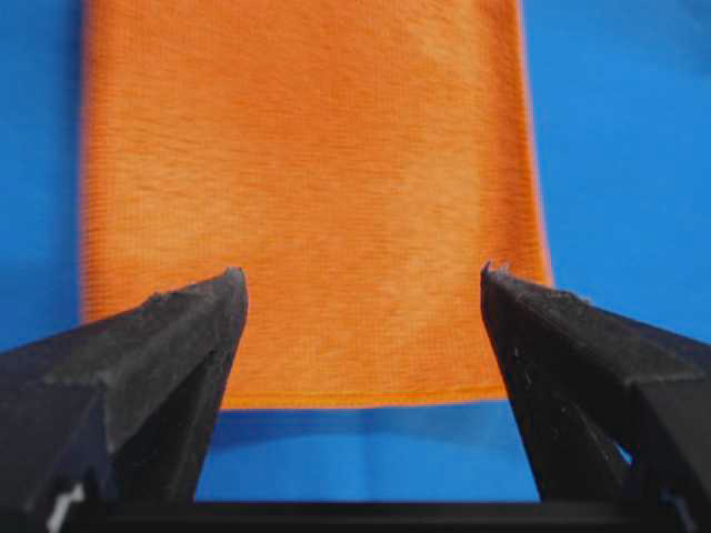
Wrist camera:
From this vantage point, how far off is the towel near (312,189)? -> 23.5 centimetres
From this vantage point, how far off is the point at (58,180)? -> 22.6 centimetres
From this vantage point, how far off is the point at (148,129)? -> 22.3 centimetres
